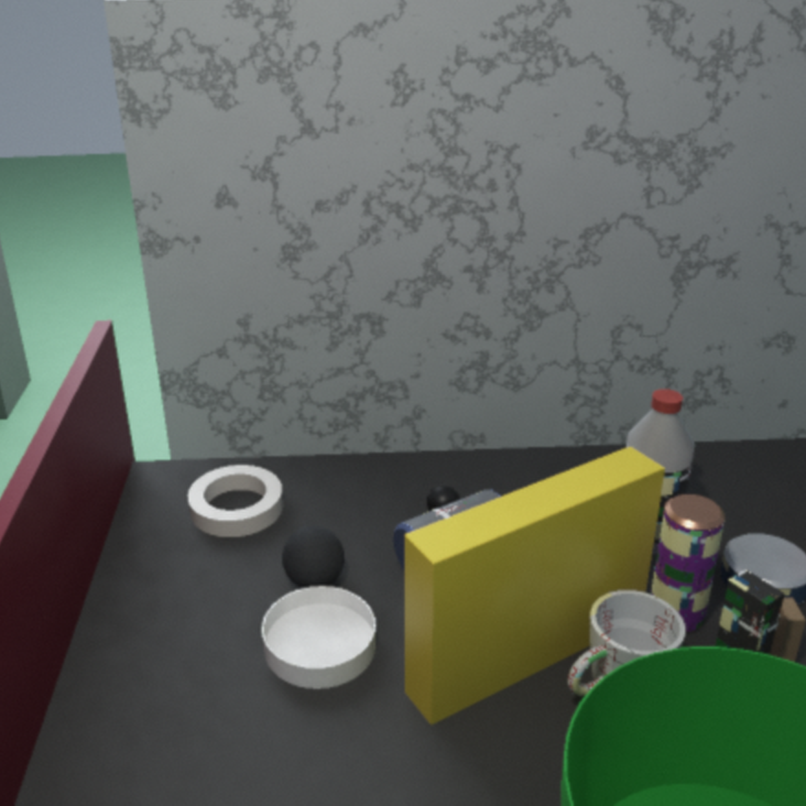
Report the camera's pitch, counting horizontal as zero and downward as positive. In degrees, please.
30

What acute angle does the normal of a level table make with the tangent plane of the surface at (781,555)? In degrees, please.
90

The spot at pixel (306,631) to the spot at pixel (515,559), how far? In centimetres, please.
25

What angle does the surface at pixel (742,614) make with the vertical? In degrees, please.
0

